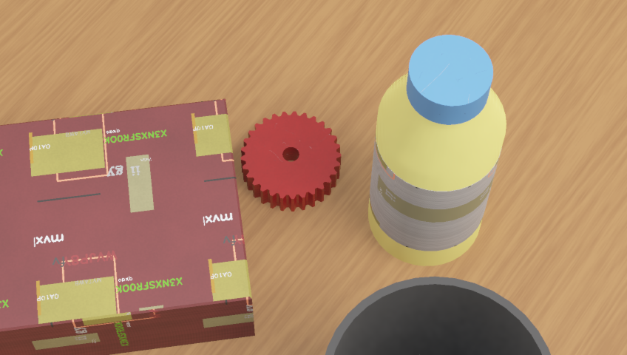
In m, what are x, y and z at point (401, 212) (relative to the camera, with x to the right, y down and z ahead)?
(0.035, 0.014, 0.524)

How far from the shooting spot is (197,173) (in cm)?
53.5

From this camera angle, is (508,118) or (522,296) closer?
(522,296)

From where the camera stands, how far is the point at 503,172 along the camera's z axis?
0.58 m

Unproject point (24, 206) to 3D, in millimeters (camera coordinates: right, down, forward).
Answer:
(-115, 12, 527)

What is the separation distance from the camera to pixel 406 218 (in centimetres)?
52.7

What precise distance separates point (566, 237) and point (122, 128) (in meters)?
0.19

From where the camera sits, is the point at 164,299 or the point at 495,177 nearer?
the point at 164,299

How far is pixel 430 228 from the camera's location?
1.734ft

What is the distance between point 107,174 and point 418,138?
132 mm

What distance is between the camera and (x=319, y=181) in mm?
565

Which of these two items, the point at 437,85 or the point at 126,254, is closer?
the point at 437,85

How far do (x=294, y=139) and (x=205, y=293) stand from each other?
3.74 inches

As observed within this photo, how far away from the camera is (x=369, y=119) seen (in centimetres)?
59.4

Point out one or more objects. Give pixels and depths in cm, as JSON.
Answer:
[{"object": "bottle", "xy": [435, 153], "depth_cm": 48.4}]

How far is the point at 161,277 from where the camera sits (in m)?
0.51

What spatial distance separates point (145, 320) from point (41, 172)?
76mm

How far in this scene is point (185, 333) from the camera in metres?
0.53
